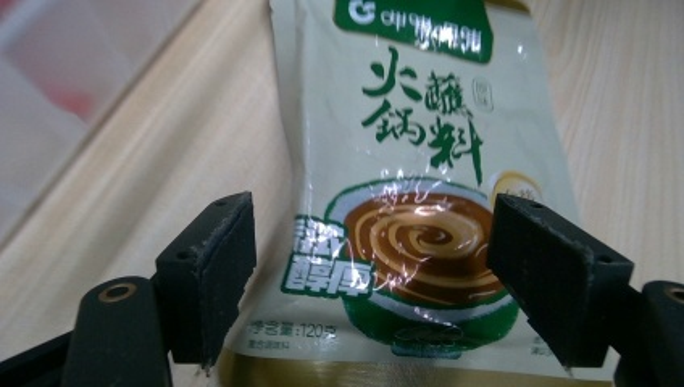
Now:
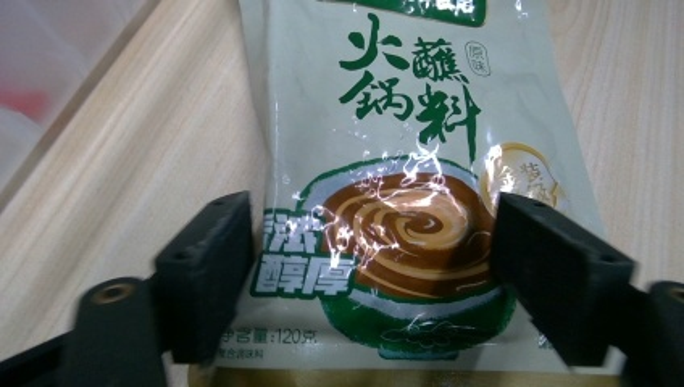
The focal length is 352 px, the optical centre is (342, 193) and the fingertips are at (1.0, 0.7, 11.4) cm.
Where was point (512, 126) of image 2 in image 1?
[511, 156]
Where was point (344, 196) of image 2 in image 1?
[364, 209]
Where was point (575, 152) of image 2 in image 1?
[564, 180]
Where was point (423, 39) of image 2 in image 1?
[435, 73]
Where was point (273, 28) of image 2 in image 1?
[306, 54]
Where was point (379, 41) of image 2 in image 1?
[397, 71]
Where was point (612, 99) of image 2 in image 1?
[597, 137]
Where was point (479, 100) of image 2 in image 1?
[483, 133]
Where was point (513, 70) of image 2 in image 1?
[513, 106]
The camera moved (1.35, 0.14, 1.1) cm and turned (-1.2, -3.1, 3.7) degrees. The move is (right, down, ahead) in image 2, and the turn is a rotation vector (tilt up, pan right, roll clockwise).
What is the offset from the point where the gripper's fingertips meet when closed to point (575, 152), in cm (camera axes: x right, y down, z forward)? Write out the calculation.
In image 1: (564, 180)
Lens distortion: small
Corrected for the turn = (564, 180) rotated by (1.2, 3.1, -3.7) degrees = (590, 157)
Parallax in x = 590 - 575 = 15 px
Pixels from centre = 590 - 342 = 248 px
Depth = (focal length * move right - pixels from centre * move ahead) / parallax = (352 * 1.35 - 248 * 1.1) / 15 = (475.2 - 272.8) / 15 = 202.4 / 15 = 13.5 cm
Right of the camera = (x - centre x) * depth / focal length = (575 - 342) * 13.5 / 352 = 8.9 cm
Down from the camera = (y - centre y) * depth / focal length = (152 - 193) * 13.5 / 352 = -1.6 cm
Offset = (right, down, depth) - fingertips = (8.9, -1.6, 13.5) - (1.0, 0.7, 11.4) = (7.9, -2.3, 2.1) cm
If I closed now, would that point be between the fingertips? no
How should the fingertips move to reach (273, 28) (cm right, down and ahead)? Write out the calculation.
In image 1: (306, 54)
Lens distortion: small
Corrected for the turn = (306, 54) rotated by (1.2, 3.1, -3.7) degrees = (316, 48)
Parallax in x = 316 - 273 = 43 px
Pixels from centre = 316 - 342 = -26 px
Depth = (focal length * move right - pixels from centre * move ahead) / parallax = (352 * 1.35 - (-26) * 1.1) / 43 = (475.2 - (-28.6)) / 43 = 503.8 / 43 = 11.7 cm
Right of the camera = (x - centre x) * depth / focal length = (273 - 342) * 11.7 / 352 = -2.3 cm
Down from the camera = (y - centre y) * depth / focal length = (28 - 193) * 11.7 / 352 = -5.5 cm
Offset = (right, down, depth) - fingertips = (-2.3, -5.5, 11.7) - (1.0, 0.7, 11.4) = (-3.3, -6.2, 0.3) cm
If I closed now, would that point be between the fingertips? no
